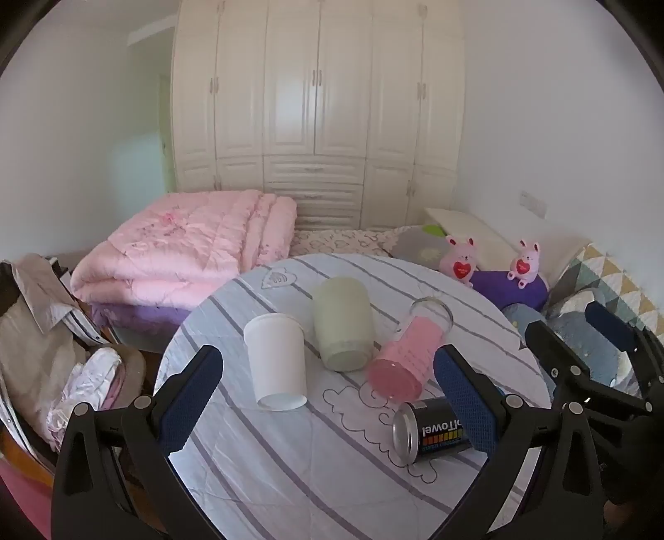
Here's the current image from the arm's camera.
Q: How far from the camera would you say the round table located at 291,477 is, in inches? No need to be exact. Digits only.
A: 7
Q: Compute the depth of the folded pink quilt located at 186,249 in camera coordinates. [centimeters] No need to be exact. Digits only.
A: 85
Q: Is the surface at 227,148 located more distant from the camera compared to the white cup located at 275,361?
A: yes
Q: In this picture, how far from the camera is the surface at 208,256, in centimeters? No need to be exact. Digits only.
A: 86
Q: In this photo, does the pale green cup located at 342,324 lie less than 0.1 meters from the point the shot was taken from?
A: no
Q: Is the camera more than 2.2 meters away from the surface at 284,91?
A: no
